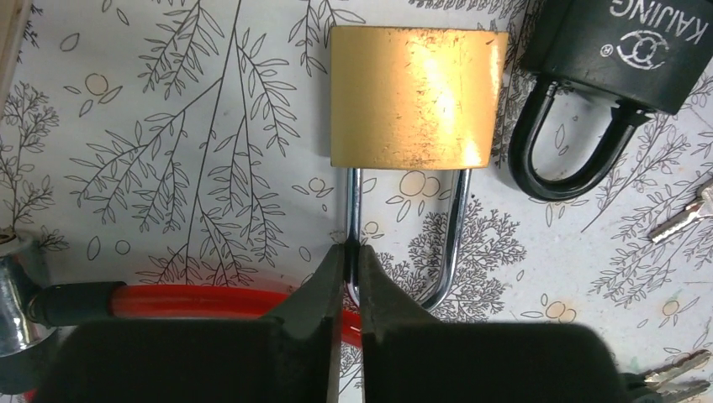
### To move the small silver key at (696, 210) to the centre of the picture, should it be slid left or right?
Left.

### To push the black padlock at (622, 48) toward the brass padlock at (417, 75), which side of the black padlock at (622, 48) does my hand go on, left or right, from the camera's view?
Right.

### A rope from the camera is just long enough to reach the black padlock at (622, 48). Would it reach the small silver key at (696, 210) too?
No.

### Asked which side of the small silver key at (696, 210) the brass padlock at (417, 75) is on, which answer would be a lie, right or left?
Right.

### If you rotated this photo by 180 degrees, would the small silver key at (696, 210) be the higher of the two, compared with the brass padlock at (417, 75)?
Yes.

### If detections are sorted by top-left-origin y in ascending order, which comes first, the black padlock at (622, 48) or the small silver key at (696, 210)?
The black padlock.

